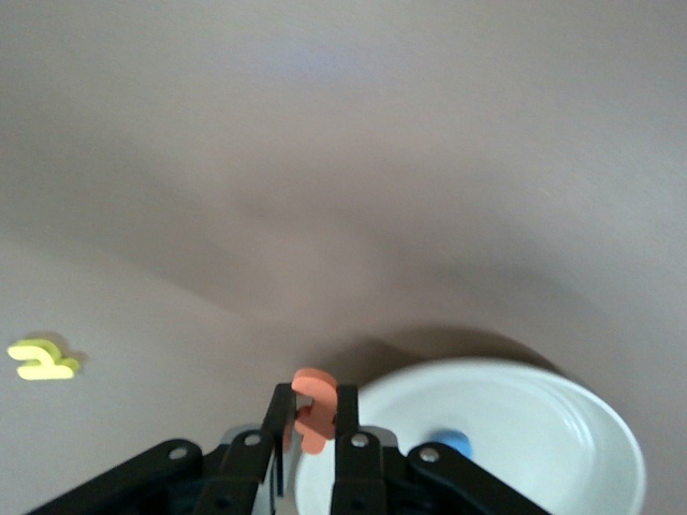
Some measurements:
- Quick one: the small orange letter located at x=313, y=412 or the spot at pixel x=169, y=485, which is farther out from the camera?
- the small orange letter located at x=313, y=412
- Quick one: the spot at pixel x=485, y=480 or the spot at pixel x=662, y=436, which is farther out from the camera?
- the spot at pixel x=662, y=436
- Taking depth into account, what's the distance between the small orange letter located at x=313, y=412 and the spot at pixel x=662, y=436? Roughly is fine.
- 9 inches
